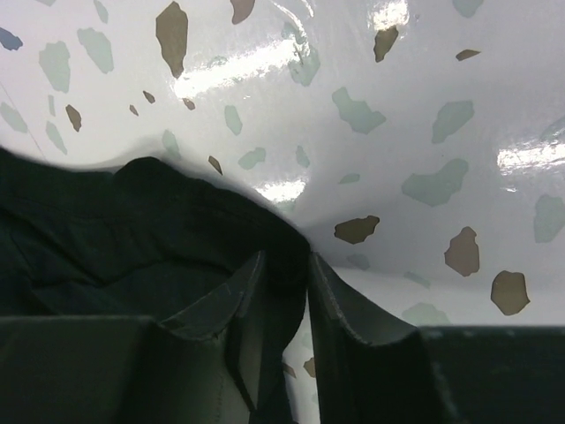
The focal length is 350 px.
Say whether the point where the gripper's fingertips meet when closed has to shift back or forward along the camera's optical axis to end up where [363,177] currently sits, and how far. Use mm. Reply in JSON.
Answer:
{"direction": "back", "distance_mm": 23}

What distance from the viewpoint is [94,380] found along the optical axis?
3.0 cm

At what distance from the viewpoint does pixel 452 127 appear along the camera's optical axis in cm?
10.8

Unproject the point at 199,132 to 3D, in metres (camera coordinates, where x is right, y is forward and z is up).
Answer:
(-0.037, 0.143, 0.035)

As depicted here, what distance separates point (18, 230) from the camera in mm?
200

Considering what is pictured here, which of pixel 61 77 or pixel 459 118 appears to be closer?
pixel 459 118

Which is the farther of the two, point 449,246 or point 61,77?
point 61,77

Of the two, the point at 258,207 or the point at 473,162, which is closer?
the point at 473,162

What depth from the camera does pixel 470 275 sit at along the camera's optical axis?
13.0 cm

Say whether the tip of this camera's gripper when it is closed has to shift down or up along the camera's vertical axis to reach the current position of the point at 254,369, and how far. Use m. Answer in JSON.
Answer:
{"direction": "down", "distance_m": 0.030}

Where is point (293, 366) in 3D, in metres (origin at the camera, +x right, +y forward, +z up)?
(0.002, 0.196, -0.084)

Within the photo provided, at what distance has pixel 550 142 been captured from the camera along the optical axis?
0.329 ft

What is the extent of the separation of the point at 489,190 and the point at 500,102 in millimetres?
28

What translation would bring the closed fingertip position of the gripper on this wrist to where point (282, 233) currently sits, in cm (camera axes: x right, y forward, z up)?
(-0.1, 0.1, 1.1)

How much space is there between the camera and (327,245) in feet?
0.48

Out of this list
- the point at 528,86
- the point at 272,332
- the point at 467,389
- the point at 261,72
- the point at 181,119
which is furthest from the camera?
the point at 272,332

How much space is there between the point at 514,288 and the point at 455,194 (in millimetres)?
43

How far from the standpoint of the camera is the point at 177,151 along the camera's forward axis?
15.2cm

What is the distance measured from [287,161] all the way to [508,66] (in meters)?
0.08

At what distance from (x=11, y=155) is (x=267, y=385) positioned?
19.5cm

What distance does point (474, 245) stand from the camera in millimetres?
123

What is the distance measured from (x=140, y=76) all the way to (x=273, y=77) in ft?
0.19

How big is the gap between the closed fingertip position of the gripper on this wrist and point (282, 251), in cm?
0.5

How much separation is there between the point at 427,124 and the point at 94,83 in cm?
13.9

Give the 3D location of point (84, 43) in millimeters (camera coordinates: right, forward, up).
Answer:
(-85, 142, 72)

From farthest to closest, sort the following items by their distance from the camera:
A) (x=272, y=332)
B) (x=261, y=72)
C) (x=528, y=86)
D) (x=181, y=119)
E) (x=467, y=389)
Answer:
(x=272, y=332) → (x=181, y=119) → (x=261, y=72) → (x=528, y=86) → (x=467, y=389)

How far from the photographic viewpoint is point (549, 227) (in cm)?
11.1
